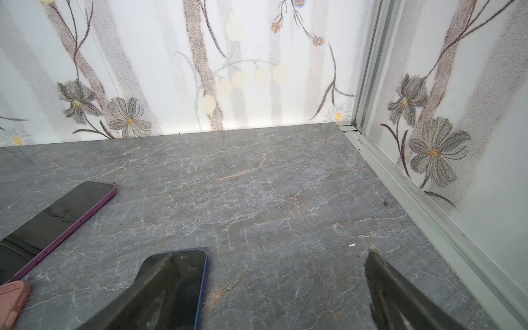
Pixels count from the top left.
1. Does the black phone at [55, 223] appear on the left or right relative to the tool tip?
Left, as far as I can tell.
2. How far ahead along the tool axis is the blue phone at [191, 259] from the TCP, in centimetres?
That'd be 7.4 centimetres.
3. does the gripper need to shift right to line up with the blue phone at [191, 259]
No.
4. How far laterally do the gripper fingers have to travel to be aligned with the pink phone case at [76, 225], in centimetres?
25.7 centimetres to the left to line up with the pink phone case at [76, 225].
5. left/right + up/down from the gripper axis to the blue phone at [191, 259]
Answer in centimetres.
To line the gripper up with the blue phone at [191, 259] in its own frame, it should move 8.4 centimetres to the left and 9.5 centimetres down.
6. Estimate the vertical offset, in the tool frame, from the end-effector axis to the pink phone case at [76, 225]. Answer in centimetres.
In the tool frame, the vertical correction needed to align with the pink phone case at [76, 225] is 9.9 centimetres down.
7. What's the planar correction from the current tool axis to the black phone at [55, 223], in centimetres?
To line the gripper up with the black phone at [55, 223] in its own frame, it should move 28.3 centimetres to the left and 9.7 centimetres down.
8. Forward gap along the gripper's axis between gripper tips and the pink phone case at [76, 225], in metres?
Around 0.126 metres forward.
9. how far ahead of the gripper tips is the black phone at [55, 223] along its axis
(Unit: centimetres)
About 12.6 centimetres along the axis.
